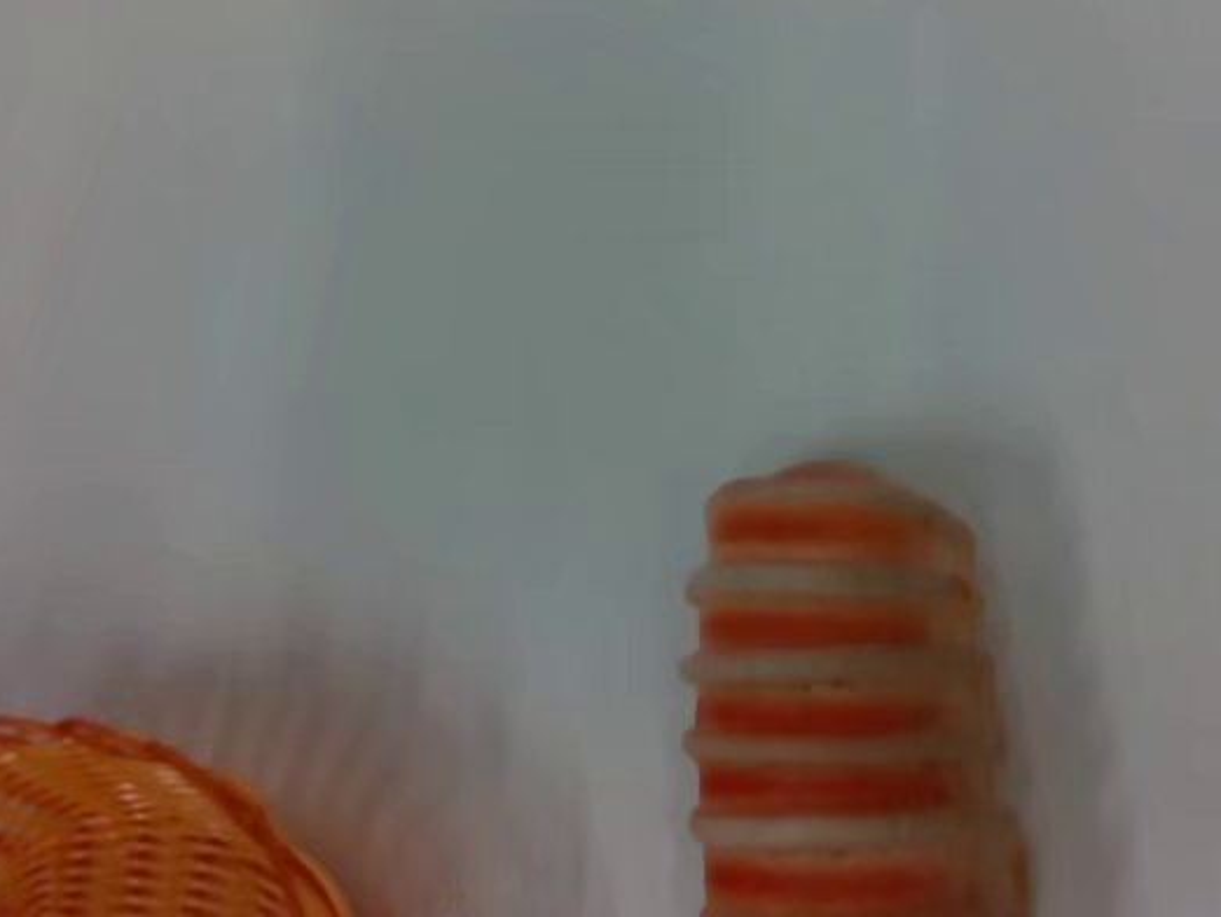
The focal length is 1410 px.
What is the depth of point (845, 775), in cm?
25.7
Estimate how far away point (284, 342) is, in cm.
40.9
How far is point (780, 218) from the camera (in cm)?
34.2
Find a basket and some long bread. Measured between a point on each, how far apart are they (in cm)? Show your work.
Basket: pixel (61, 829), depth: about 37.1 cm
Long bread: pixel (840, 712), depth: about 26.2 cm
Difference in the image plane: about 19.3 cm
Depth difference = 37.1 - 26.2 = 10.9 cm
Total distance = sqrt(difference in the image plane^2 + depth difference^2) = sqrt(19.3^2 + 10.9^2) = 22.2 cm
